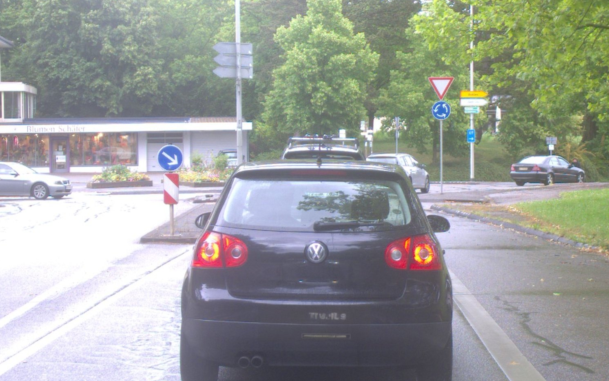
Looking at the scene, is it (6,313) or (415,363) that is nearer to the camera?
(415,363)

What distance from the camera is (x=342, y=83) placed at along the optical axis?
79.4 metres

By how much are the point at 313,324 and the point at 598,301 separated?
7.68 m

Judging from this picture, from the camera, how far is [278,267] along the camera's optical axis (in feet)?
27.2

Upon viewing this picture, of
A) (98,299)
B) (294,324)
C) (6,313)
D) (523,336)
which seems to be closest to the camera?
(294,324)

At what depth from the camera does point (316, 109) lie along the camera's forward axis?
78.8 metres

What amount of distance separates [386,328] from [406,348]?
17 cm

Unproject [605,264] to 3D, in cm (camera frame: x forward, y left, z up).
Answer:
(1984, -428, -105)

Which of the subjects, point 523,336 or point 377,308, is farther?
point 523,336

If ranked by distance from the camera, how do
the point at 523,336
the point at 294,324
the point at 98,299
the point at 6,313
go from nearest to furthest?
the point at 294,324 < the point at 523,336 < the point at 6,313 < the point at 98,299

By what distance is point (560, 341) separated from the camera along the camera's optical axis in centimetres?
1178

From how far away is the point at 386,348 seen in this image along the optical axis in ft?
26.9

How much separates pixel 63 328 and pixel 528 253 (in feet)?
35.9

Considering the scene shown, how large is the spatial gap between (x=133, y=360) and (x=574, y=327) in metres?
4.41

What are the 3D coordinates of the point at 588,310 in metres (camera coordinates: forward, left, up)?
(14.16, -2.88, -1.21)

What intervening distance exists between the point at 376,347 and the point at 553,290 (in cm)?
787

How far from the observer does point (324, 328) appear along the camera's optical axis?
8.16 metres

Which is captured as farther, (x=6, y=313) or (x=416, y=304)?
(x=6, y=313)

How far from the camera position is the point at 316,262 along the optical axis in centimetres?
818

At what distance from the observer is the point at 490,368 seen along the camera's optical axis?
399 inches

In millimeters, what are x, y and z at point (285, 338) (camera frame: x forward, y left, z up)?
(8144, 108, -856)

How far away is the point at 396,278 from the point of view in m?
8.32

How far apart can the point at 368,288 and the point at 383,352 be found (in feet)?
1.33
